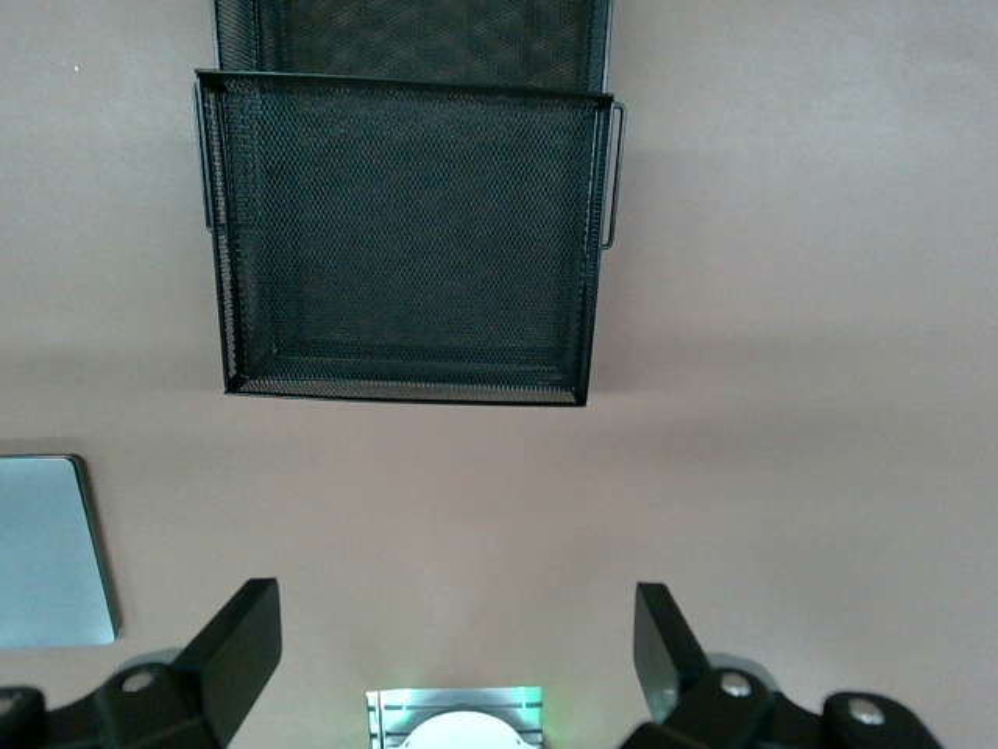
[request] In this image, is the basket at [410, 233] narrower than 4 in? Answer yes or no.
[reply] no
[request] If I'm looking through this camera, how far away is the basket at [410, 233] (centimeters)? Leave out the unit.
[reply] 45
